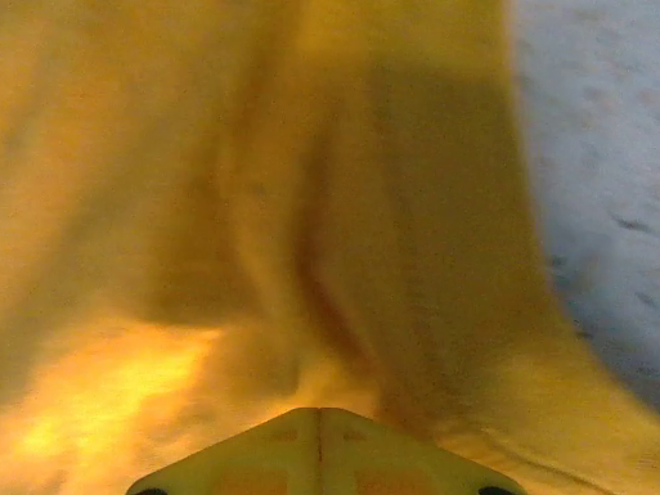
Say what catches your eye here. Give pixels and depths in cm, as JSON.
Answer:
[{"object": "t-shirt", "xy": [157, 192], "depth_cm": 10.4}]

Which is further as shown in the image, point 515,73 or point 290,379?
point 290,379

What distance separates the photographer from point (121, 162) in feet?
0.345

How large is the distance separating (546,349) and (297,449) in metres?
0.049

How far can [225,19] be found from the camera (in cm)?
9.2

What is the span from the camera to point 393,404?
3.97 inches

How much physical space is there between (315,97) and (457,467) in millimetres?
65

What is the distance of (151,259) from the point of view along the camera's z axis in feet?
0.355

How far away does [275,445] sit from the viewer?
0.248 ft

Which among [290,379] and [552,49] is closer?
[552,49]

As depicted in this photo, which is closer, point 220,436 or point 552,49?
point 552,49

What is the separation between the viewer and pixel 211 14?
0.092 metres

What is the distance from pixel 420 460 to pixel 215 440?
0.202 ft

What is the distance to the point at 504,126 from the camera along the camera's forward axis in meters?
0.084

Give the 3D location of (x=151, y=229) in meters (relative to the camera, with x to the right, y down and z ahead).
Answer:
(-0.038, -0.004, 0.107)

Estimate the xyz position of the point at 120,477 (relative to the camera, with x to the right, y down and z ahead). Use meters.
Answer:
(-0.054, 0.060, 0.127)

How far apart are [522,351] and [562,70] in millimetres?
49

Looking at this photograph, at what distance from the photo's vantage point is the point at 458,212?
9.0 cm
